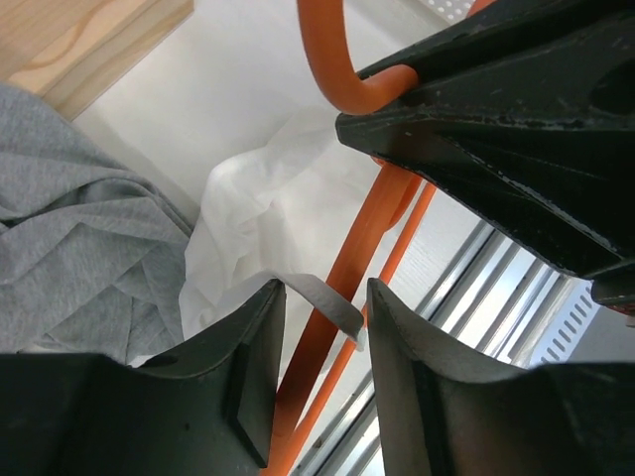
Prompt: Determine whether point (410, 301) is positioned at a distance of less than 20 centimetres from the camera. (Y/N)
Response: N

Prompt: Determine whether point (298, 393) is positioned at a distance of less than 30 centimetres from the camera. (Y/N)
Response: Y

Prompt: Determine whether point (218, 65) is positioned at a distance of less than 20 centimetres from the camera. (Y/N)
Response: N

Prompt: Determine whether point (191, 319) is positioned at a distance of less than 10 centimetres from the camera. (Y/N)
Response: N

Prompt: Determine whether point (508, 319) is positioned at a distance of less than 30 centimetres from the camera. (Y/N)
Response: N

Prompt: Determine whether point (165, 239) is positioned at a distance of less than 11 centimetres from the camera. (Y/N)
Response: N

